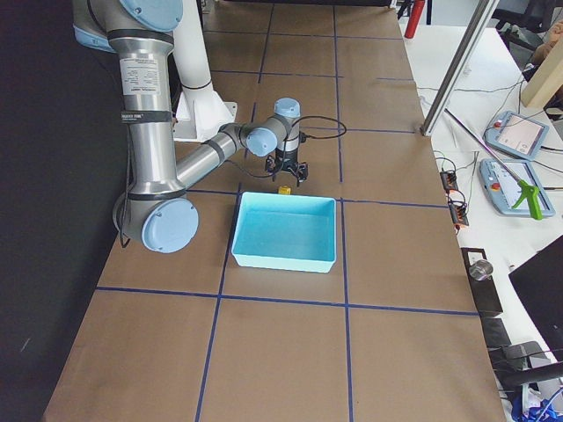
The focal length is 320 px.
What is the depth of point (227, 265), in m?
1.087
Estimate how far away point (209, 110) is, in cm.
137.9
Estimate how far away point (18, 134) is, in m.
0.778
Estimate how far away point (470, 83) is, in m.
1.850
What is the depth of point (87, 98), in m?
1.039
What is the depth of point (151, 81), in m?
0.599
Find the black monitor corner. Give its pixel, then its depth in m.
(537, 283), 0.902 m
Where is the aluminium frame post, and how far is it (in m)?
(480, 18), 1.028 m
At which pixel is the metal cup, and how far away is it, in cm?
(480, 270), 108.5 cm
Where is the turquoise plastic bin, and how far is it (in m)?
(289, 232), 1.149 m
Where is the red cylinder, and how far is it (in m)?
(415, 12), 2.004 m
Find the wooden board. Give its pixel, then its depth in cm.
(540, 89), 164.4 cm
